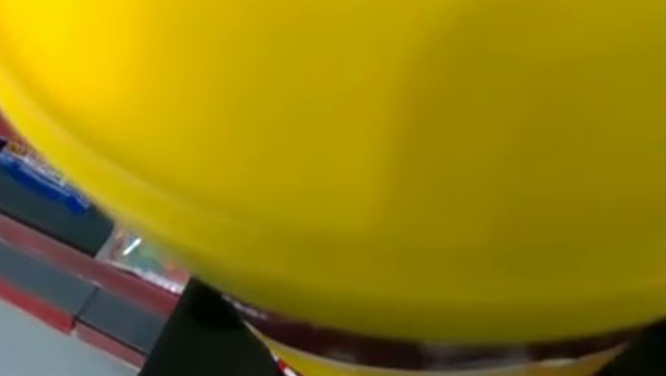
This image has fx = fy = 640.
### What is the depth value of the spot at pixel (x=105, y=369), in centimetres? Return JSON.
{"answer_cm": 123}

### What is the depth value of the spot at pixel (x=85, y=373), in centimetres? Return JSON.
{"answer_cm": 123}

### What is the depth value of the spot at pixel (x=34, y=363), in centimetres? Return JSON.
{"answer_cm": 125}

